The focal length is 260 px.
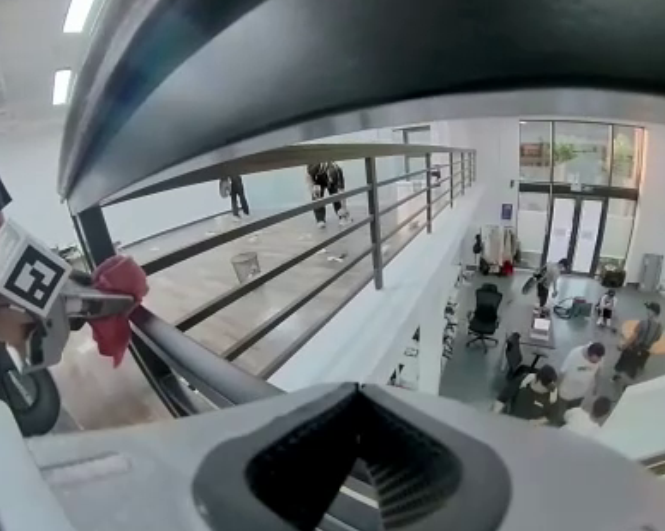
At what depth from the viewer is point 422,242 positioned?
2.31m

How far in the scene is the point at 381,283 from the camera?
1.64 meters

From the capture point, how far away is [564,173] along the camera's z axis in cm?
503.3

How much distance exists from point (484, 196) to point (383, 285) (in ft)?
20.78

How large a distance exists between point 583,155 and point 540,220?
84.41 inches

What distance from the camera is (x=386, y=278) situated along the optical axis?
5.779ft

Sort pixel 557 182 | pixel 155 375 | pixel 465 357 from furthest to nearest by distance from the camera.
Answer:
pixel 557 182 > pixel 465 357 > pixel 155 375

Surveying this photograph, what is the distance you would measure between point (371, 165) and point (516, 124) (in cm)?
656.2

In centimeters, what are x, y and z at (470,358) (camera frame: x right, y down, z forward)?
(247.5, 172.2, 415.0)

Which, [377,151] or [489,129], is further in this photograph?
[489,129]

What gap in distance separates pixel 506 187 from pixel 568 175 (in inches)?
69.93

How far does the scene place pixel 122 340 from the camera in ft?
1.09

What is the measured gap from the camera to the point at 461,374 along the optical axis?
3.89 meters

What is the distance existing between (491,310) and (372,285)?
368.5cm

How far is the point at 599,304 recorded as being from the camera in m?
4.19

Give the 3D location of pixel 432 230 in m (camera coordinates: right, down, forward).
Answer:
(1.078, -0.380, 2.634)

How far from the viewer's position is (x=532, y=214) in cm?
590.3

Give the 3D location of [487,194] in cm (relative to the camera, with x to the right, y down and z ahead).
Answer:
(422.5, -196.3, 619.0)

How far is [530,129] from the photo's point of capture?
16.738 feet

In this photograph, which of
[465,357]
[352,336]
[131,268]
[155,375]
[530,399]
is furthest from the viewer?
[465,357]

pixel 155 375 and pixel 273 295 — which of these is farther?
pixel 273 295

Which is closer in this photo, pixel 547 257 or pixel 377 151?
pixel 377 151

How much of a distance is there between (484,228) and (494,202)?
77.6cm
